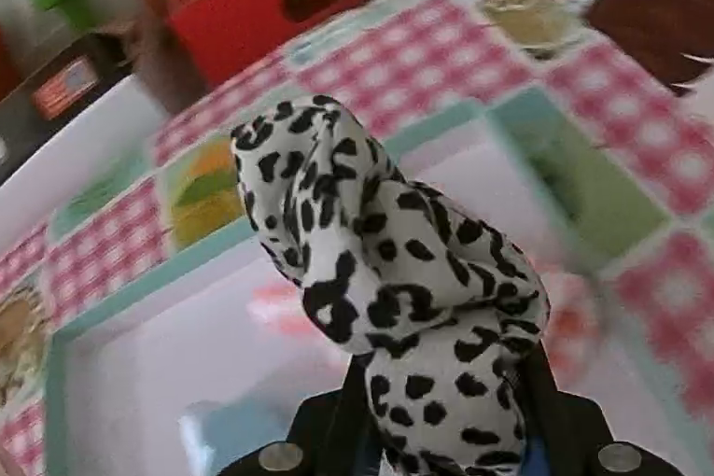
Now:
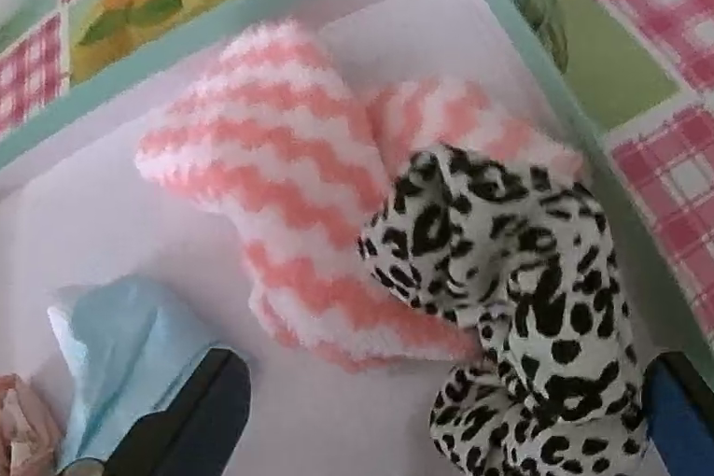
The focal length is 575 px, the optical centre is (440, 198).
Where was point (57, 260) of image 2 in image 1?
[179, 385]
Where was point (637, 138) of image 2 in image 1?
[633, 265]
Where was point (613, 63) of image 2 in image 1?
[615, 204]
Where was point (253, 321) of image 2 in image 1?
hidden
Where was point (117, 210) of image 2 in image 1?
[229, 345]
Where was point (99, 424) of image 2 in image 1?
out of view
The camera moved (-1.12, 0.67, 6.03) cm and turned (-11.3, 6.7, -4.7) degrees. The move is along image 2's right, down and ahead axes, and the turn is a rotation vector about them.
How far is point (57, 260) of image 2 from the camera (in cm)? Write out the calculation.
Same point in image 1: (179, 385)
Lens distortion: too large to triangulate
Depth ≈ 20.7 cm
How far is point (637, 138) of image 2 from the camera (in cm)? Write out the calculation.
Same point in image 1: (633, 265)
Lens distortion: too large to triangulate
Depth ≈ 18.4 cm
